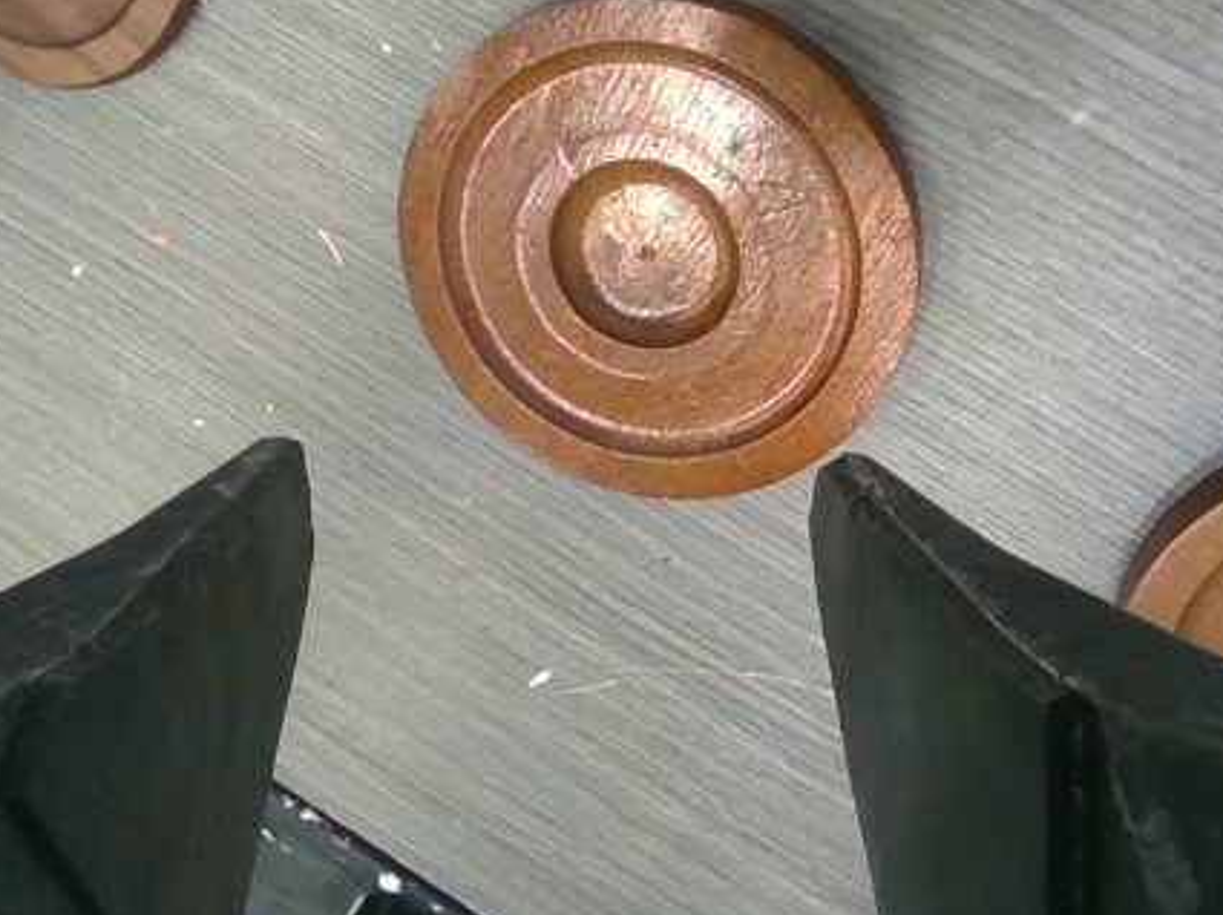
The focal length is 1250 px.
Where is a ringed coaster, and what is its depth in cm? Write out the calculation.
Position in the image: (654, 220)
Edges: (401, 243), (916, 243)
Size in the image = 916 − 401 = 515 px
Actual size ≈ 10.8 cm
Depth = focal length × actual size ÷ size in the image = 1250 × 10.8 ÷ 515 = 26.2 cm
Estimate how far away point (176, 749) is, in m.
0.101
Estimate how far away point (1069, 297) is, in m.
0.239
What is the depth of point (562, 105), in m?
0.246
